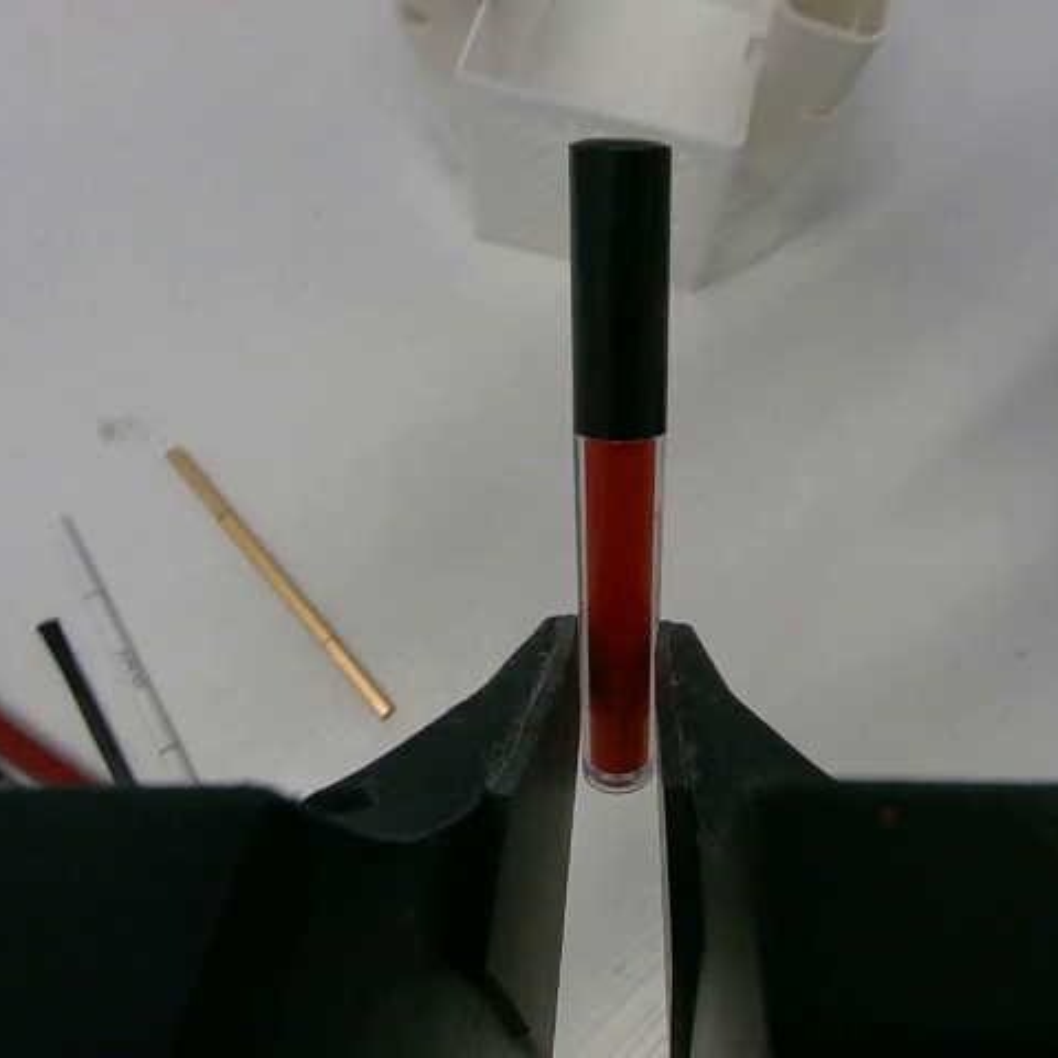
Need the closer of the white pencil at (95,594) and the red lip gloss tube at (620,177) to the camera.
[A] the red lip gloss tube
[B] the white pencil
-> [A] the red lip gloss tube
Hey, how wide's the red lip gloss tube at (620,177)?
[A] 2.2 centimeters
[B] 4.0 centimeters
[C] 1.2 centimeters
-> [C] 1.2 centimeters
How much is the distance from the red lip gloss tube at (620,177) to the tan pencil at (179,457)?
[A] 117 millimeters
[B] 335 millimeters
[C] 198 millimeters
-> [B] 335 millimeters
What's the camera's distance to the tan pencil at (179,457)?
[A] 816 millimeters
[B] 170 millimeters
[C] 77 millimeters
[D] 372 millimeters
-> [D] 372 millimeters
